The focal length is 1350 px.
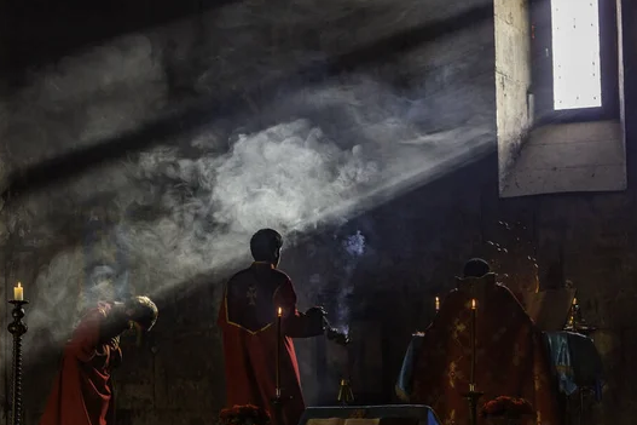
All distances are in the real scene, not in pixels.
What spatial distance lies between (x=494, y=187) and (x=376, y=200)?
0.98 m

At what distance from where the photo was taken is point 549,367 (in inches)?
340

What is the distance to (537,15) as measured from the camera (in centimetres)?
1166

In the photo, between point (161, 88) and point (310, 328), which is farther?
point (161, 88)

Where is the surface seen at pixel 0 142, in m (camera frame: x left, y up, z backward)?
(2.82, 0.62, -11.95)

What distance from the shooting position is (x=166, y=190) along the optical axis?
11.6 m

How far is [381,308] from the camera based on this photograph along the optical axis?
11.0 metres

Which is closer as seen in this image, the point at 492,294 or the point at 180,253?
the point at 492,294

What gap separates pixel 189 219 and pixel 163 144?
2.36 ft

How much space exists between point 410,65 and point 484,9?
2.49 feet

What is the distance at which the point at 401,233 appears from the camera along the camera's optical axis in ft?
35.9

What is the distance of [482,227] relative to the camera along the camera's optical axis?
1071 centimetres

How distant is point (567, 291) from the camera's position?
8948 millimetres

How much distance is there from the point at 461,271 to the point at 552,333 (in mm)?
2105

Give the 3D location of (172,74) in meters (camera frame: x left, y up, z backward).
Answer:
(1.29, 1.21, -11.83)

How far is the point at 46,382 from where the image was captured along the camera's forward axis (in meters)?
11.8

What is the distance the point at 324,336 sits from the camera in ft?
36.2

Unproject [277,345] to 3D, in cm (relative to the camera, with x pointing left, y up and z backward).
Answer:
(24, -79, -799)

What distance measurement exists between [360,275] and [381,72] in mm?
1710

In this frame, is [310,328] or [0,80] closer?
[310,328]

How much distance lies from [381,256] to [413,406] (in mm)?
3441
